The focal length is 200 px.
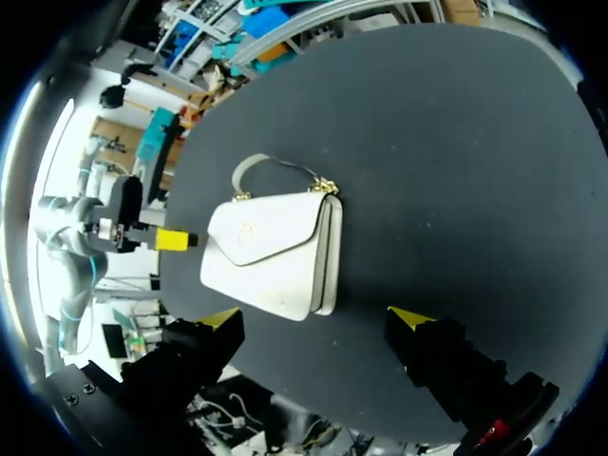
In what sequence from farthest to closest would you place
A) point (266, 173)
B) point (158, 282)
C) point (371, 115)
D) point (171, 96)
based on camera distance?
point (171, 96), point (158, 282), point (266, 173), point (371, 115)

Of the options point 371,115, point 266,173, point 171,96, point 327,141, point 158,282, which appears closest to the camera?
point 371,115

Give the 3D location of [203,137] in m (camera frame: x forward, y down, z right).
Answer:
(0.509, -0.312, -0.349)

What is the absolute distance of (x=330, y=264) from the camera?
0.218 meters

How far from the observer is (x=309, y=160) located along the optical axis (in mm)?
268

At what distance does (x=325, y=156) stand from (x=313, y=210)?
0.342 ft

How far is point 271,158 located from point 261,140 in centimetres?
6.2

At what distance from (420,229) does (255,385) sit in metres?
1.357

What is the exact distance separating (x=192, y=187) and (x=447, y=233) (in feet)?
1.910

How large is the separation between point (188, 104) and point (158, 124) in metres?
2.290

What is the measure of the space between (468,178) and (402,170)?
77mm

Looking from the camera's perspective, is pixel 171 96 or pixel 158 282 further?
pixel 171 96

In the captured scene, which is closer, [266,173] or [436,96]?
[436,96]

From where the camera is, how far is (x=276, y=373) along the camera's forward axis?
0.825 feet

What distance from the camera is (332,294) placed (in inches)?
8.54

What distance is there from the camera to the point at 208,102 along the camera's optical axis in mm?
2419

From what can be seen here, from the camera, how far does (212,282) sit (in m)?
0.256

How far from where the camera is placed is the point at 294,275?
0.623 feet

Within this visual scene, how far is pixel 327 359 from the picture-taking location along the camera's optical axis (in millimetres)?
215

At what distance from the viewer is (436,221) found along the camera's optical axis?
6.90 inches

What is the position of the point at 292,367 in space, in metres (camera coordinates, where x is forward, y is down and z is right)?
(0.240, 0.184, -0.032)

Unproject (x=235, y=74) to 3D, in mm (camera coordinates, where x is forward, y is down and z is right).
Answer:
(1594, -1828, -899)

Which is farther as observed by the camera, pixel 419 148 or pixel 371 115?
pixel 371 115
